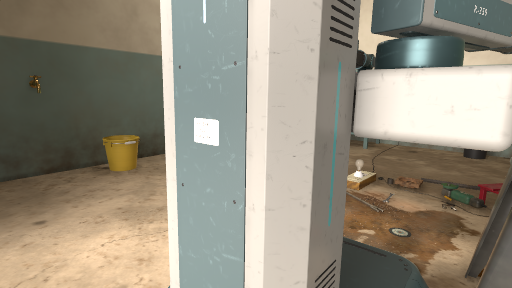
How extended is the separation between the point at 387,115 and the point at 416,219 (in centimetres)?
144.5

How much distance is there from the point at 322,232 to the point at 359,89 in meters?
0.19

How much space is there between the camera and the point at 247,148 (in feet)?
1.08

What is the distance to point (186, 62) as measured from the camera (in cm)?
37.5

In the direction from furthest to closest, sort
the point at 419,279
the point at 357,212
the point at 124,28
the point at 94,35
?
the point at 124,28 → the point at 94,35 → the point at 357,212 → the point at 419,279

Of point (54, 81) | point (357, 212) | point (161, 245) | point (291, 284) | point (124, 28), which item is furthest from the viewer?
point (124, 28)

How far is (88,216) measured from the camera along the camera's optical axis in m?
1.51

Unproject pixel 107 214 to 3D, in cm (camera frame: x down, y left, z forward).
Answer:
(37.5, 79.1, 154.3)

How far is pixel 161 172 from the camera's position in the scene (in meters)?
2.36

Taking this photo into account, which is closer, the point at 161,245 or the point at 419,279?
the point at 419,279

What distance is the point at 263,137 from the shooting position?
31.3 cm

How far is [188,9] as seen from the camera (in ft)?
1.18

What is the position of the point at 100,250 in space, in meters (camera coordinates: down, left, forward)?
(0.439, 0.641, 1.194)

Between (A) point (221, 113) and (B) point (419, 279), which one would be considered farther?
(B) point (419, 279)

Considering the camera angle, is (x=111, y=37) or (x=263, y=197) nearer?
(x=263, y=197)

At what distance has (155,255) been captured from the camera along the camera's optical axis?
1.17 m

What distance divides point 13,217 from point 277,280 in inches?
67.83

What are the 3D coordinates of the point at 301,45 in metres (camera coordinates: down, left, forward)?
(-0.101, -0.047, 0.298)

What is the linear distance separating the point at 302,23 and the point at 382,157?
10.126ft

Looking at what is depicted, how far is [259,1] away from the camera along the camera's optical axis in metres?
0.29

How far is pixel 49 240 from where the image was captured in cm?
126.6

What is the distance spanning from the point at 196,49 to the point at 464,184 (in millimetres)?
2406

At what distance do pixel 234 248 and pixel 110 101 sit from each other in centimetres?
258.9
